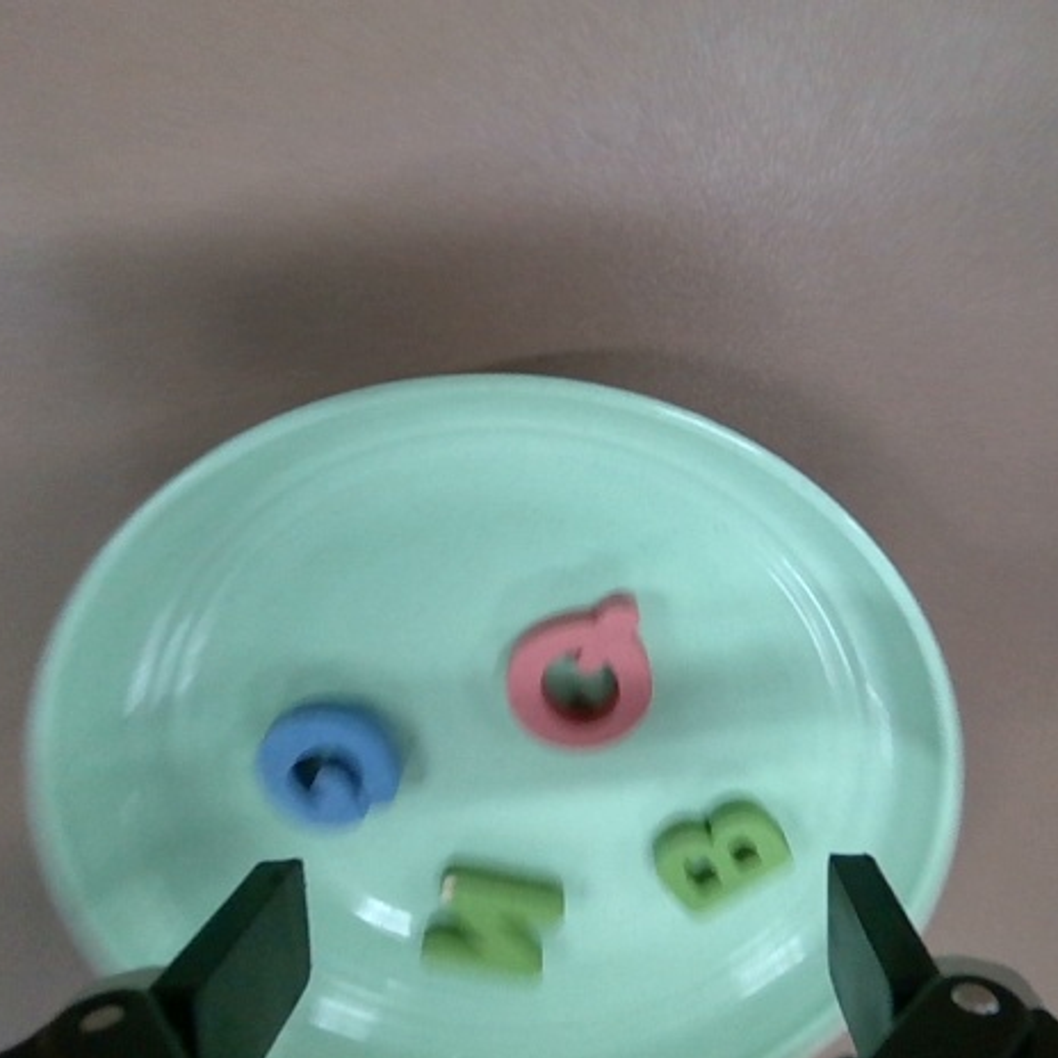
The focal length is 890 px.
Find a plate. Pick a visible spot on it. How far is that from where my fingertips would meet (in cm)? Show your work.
Where the fingertips would meet: pixel (567, 872), depth: about 16.4 cm
Plate: pixel (370, 552), depth: about 19.1 cm
Ahead = object depth - fingertip depth = 19.1 - 16.4 = 2.7 cm
Right of the fingertips: about -4.4 cm
Down from the fingertips: about -5.9 cm
Distance = sqrt(ahead^2 + right^2 + down^2) = sqrt(2.7^2 + (-4.4)^2 + (-5.9)^2) = 7.8 cm
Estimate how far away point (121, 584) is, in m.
0.17
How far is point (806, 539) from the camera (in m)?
0.19
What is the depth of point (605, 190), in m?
0.17
